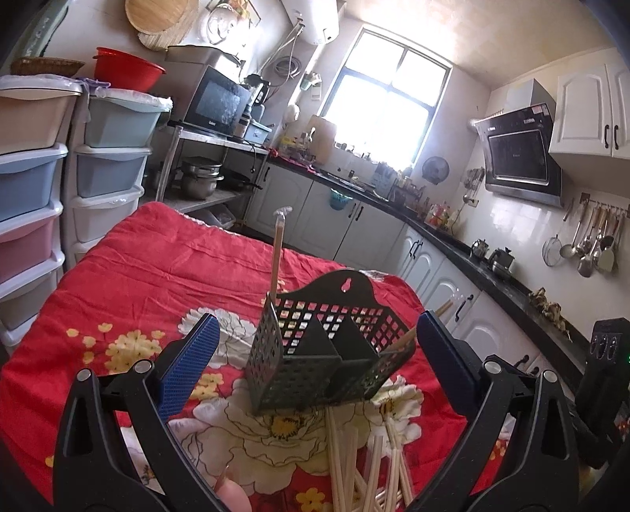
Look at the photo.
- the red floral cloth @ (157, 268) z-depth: 347 mm
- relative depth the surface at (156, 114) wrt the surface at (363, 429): 347 mm
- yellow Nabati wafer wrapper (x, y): not found
